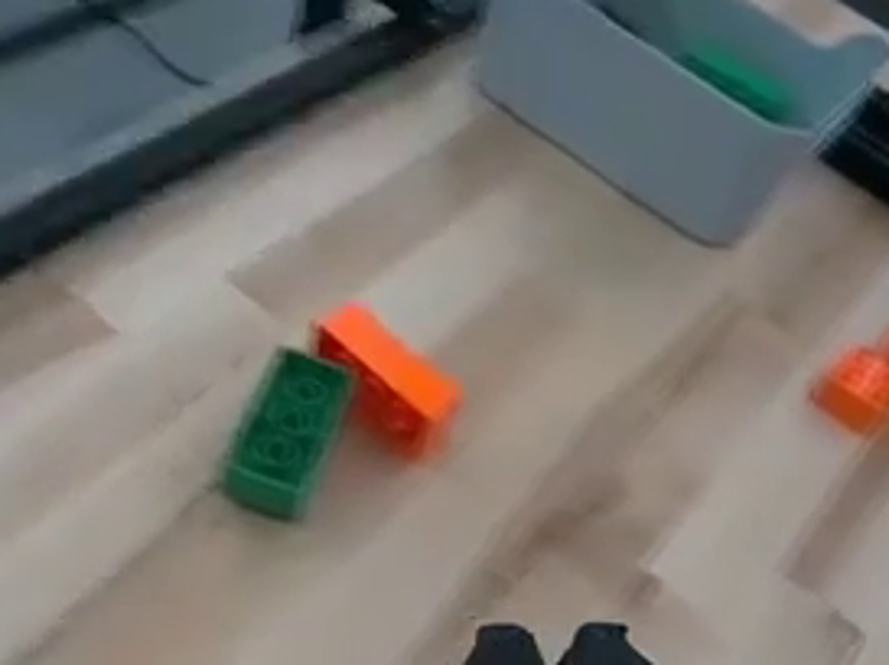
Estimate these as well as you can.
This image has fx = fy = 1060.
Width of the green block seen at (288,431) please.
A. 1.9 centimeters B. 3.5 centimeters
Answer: B
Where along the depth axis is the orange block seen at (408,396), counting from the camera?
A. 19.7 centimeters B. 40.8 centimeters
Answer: B
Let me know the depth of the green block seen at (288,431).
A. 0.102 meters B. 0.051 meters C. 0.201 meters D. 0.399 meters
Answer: D
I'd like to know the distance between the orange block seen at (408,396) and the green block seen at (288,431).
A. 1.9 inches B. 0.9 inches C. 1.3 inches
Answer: A
